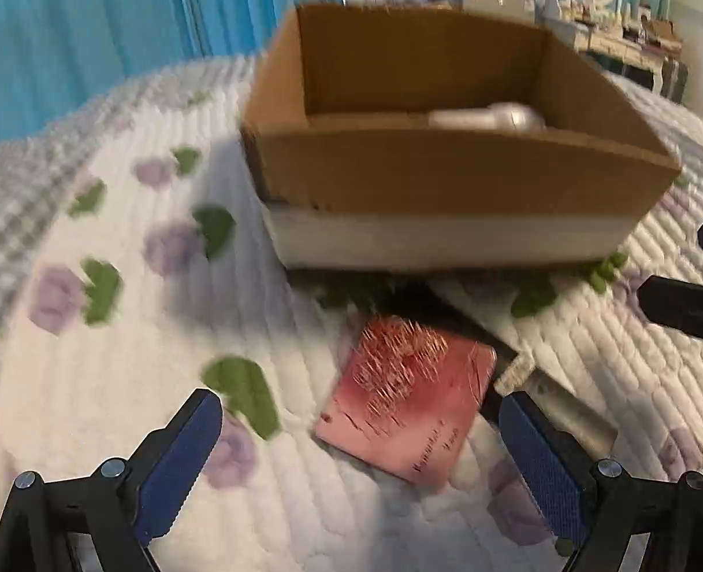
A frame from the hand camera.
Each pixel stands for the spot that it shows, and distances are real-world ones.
**Can you measure the spot at pixel (110, 183) to the spot at pixel (491, 275)?**
Approximately 269 mm

**how far away is the pink book near (411, 402) from the spot at pixel (408, 110)**
Approximately 242 mm

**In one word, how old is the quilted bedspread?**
Unknown

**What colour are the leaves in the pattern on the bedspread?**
Dark green

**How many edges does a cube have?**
Twelve edges

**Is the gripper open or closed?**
It is open

**Compare the depth of the spot at pixel (326, 14) and the pink book near (411, 402). Which is farther?**
The spot at pixel (326, 14)

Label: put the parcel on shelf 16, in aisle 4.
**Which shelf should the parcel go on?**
The parcel should go on shelf 16.

